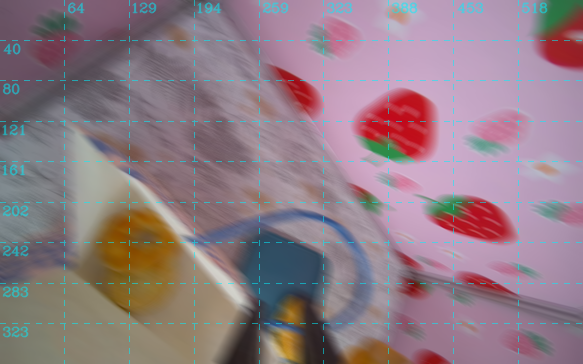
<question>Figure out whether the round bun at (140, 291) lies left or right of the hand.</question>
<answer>Left.</answer>
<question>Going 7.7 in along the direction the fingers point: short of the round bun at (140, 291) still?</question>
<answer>No.</answer>
